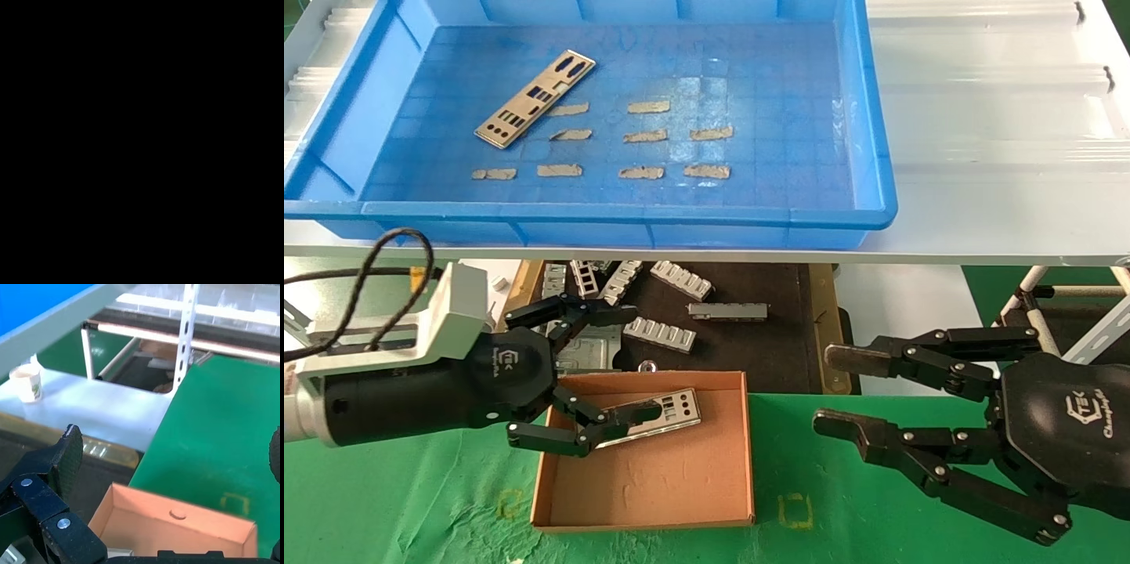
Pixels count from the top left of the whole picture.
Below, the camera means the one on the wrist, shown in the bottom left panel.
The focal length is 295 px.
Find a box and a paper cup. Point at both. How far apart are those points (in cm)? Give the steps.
Box: pixel (172, 524), depth: about 38.8 cm
Paper cup: pixel (27, 382), depth: about 75.1 cm
Difference in the image plane: about 42.8 cm
Depth difference = 75.1 - 38.8 = 36.3 cm
Distance = sqrt(difference in the image plane^2 + depth difference^2) = sqrt(42.8^2 + 36.3^2) = 56.1 cm
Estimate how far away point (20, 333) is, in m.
0.17
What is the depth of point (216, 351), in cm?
101.0
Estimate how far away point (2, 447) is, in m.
0.55
